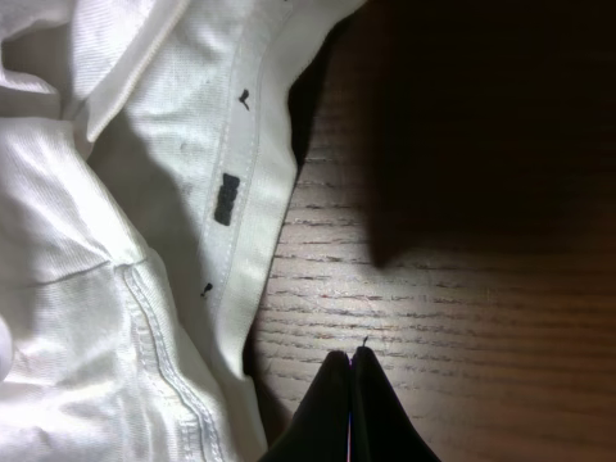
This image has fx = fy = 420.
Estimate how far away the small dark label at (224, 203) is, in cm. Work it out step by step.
True size ≈ 1.3 cm
Opposite edges: (220, 223), (232, 175)
Size in pixels = √((232 - 220)² + (223 - 175)²) = 49 px
Distance from the camera = focal length × true size / size in pixels = 420 × 1.3 / 49 = 11.1 cm
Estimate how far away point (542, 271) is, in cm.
10.7
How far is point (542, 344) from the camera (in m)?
0.12
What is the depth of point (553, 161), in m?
0.10
